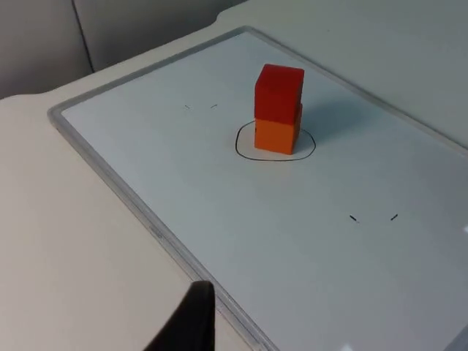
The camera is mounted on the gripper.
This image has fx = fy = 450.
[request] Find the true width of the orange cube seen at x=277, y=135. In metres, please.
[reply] 0.059 metres.
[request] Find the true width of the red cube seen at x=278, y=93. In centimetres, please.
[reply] 5.4 centimetres.
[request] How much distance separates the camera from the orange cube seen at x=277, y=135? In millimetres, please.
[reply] 570 millimetres.
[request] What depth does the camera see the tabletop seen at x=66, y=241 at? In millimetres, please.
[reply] 507 millimetres.
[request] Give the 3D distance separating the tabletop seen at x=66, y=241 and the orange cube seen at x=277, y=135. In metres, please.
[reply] 0.281 metres.
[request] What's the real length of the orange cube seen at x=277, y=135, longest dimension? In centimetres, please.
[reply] 10.9 centimetres.
